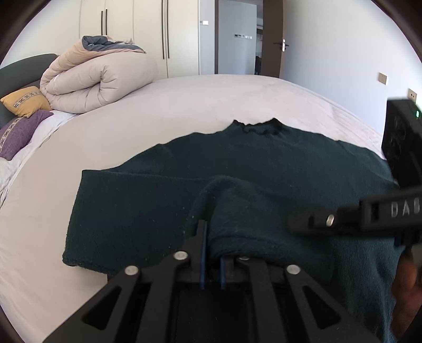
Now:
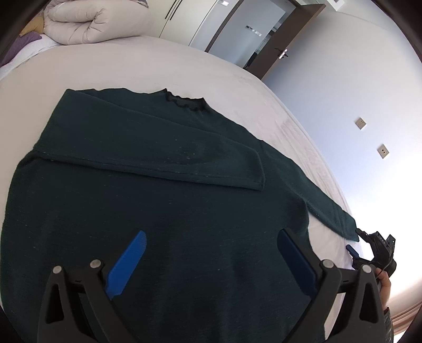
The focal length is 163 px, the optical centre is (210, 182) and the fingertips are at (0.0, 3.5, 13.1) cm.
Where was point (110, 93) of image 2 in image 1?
[182, 143]
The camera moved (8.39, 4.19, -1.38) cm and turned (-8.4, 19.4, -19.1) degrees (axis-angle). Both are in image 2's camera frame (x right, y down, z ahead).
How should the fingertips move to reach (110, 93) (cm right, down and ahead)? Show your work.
Same point in image 1: (182, 143)
Lens distortion: too large to triangulate
Depth ≈ 20.9 cm
Right of the camera ≈ -17.2 cm
Down from the camera ≈ -15.2 cm
Offset = (right, down, depth) - fingertips = (-17.2, -15.2, 20.9) - (0.0, 3.5, 13.1) = (-17.2, -18.7, 7.8) cm
If I closed now, would that point be between the fingertips? no
